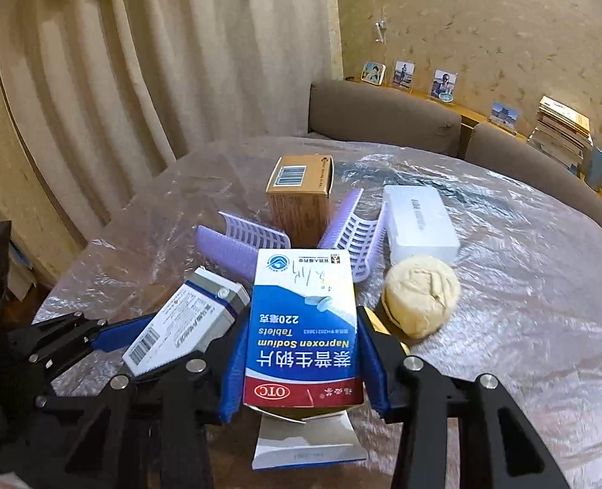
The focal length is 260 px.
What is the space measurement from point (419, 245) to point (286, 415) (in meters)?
0.15

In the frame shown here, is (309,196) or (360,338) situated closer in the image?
(360,338)

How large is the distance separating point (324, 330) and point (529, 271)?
21.3 cm

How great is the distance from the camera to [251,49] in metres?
1.04

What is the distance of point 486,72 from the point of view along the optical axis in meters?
0.76

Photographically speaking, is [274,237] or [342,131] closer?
[274,237]

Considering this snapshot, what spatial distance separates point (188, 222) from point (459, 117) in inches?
42.57

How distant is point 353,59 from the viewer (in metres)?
1.33

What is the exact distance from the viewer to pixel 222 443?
0.12 m

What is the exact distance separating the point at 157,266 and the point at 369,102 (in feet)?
3.99

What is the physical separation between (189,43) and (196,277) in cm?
125.3

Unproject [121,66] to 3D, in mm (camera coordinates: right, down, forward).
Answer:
(-773, -772, 734)

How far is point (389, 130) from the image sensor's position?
107.4cm

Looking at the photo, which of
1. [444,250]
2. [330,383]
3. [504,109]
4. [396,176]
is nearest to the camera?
[330,383]

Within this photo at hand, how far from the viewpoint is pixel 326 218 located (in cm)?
19.3

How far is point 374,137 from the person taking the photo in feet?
3.81

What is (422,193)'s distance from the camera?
219 millimetres

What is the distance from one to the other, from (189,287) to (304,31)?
1541 mm

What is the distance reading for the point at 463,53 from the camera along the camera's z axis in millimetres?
797

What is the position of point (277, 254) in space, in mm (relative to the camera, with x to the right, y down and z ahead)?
(-11, 4, 119)

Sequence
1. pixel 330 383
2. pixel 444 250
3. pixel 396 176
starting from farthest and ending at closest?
pixel 396 176 > pixel 444 250 > pixel 330 383

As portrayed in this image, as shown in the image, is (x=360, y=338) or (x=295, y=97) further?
(x=295, y=97)

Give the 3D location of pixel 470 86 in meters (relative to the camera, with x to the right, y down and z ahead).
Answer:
(0.776, -0.743, 0.870)
